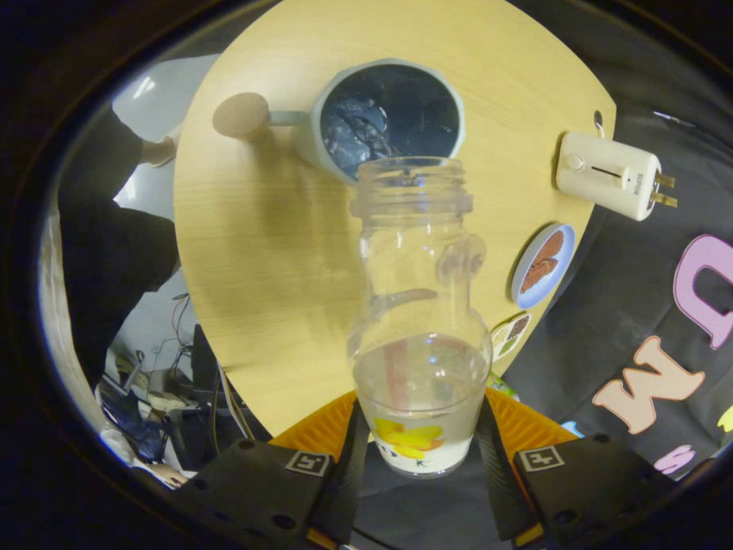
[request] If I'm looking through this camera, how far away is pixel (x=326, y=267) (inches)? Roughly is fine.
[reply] Its depth is about 10 inches.
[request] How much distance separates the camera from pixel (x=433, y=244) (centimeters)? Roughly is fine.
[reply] Around 8 centimeters.
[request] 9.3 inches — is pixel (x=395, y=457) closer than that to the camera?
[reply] yes
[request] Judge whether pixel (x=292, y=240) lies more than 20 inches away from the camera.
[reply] no
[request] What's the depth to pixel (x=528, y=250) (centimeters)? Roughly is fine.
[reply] Estimated at 37 centimeters.
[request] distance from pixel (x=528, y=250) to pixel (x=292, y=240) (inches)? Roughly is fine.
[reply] Around 14 inches, point to point.
